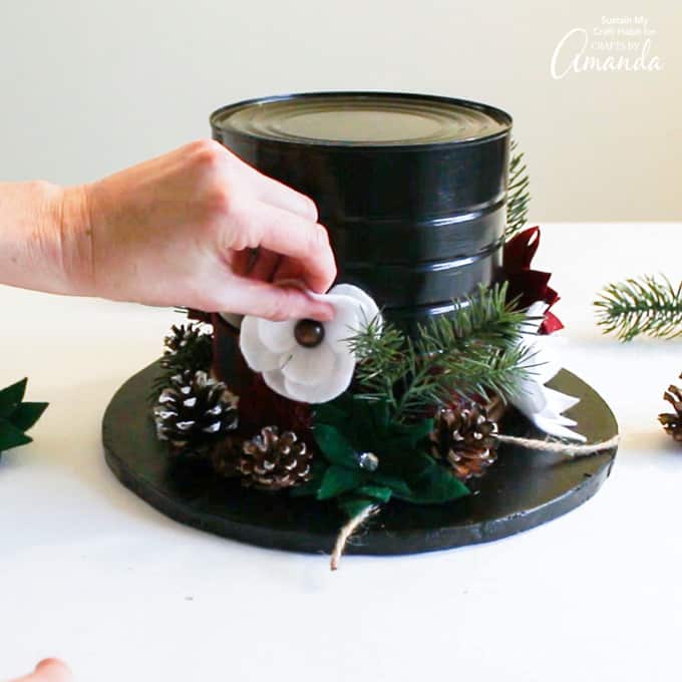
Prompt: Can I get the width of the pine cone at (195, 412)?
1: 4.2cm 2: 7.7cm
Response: 1

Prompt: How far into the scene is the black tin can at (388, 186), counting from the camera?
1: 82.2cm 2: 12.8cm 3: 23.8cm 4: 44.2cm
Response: 1

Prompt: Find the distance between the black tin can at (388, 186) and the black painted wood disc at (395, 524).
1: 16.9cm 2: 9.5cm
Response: 1

